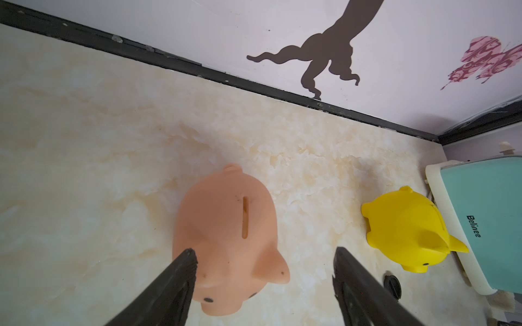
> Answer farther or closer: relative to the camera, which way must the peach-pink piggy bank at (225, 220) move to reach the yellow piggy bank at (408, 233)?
farther
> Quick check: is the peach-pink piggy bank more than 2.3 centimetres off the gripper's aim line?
yep
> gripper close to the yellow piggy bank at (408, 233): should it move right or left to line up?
right
